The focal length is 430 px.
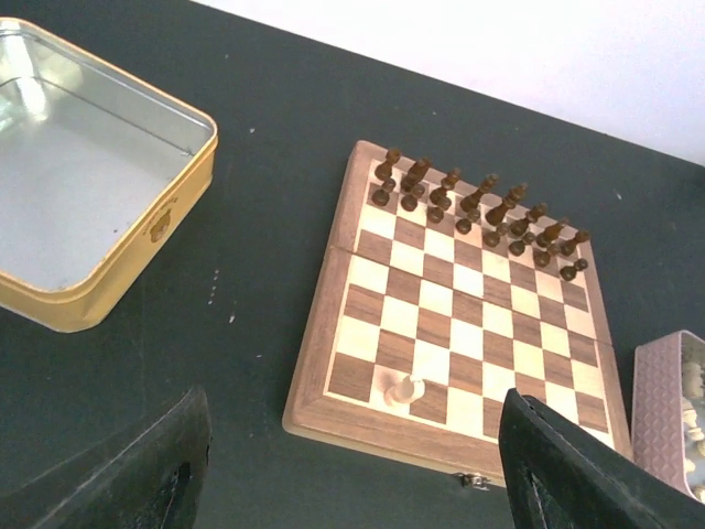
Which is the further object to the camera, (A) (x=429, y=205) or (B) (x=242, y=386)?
(A) (x=429, y=205)

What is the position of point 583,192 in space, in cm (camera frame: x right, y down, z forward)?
(31.1, -10.2, 58.3)

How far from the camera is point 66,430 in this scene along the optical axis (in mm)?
252

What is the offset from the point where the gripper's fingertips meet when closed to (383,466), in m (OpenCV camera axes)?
(0.020, 0.108, 0.210)

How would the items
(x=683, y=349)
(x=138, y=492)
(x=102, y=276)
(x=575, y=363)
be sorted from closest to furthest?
(x=138, y=492), (x=102, y=276), (x=575, y=363), (x=683, y=349)

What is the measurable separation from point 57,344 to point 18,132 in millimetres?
186

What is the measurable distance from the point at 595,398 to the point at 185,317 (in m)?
0.346

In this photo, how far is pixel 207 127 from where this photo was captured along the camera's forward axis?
13.49 inches

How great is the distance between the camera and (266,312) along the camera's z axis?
1.096ft

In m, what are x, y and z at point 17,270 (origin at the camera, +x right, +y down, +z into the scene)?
(-0.227, 0.002, 0.287)

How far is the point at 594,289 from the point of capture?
447mm

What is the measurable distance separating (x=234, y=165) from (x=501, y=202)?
11.03 inches

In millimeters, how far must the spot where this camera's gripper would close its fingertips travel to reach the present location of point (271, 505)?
215

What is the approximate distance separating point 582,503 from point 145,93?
38.0 centimetres

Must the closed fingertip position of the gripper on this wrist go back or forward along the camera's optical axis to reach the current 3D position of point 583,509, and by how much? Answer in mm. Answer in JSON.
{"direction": "back", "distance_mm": 34}

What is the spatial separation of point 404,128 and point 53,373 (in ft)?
1.384

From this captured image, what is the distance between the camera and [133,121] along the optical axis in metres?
0.365

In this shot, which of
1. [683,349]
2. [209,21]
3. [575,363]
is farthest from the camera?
[209,21]

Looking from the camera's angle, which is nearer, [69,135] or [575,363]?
[69,135]

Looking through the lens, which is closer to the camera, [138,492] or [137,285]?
[138,492]

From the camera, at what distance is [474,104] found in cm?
60.2

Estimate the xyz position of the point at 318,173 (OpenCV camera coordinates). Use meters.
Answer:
(-0.035, -0.093, 0.429)

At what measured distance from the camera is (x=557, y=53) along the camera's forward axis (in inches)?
23.99

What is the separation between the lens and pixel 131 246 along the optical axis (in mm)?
282

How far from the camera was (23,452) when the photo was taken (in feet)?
0.788

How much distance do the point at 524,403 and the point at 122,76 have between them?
37.0 centimetres

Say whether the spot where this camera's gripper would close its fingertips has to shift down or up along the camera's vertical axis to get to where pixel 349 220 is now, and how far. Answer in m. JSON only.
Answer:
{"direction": "up", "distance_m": 0.074}
